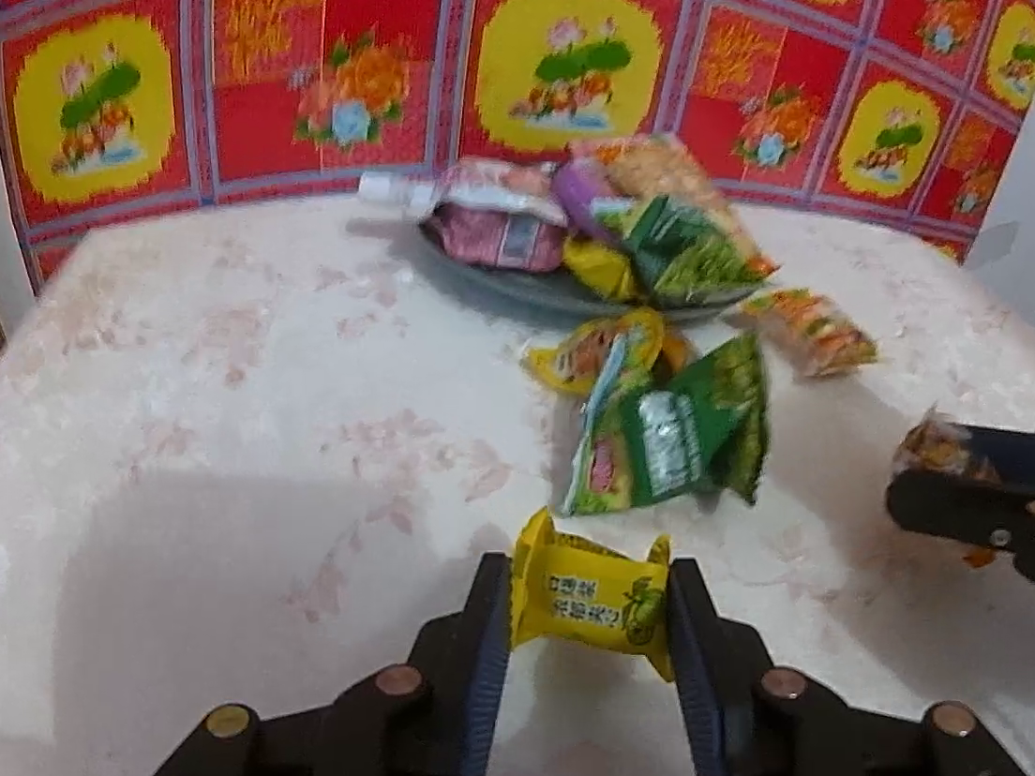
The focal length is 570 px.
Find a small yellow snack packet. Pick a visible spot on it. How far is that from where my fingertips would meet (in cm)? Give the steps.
Where the fingertips would meet: pixel (582, 571), depth ~ 13.1 cm
Small yellow snack packet: pixel (568, 365), depth ~ 20.3 cm
Ahead = object depth - fingertip depth = 20.3 - 13.1 = 7.2 cm
Right of the fingertips ~ -0.5 cm
Down from the fingertips ~ -5.5 cm
Distance = sqrt(ahead**2 + right**2 + down**2) = sqrt(7.2**2 + (-0.5)**2 + (-5.5)**2) = 9.1 cm
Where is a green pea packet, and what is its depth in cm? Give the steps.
Location: (698, 429)
Edge pixels: (583, 427), (767, 419)
Size in the image = sqrt((767 - 583)**2 + (427 - 419)**2) = 184 px
Real size ~ 5.3 cm
Distance from the camera = focal length * real size / size in the image = 570 * 5.3 / 184 = 16.4 cm
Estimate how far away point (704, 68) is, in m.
0.322
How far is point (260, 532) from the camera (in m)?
0.136
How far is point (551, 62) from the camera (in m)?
0.293
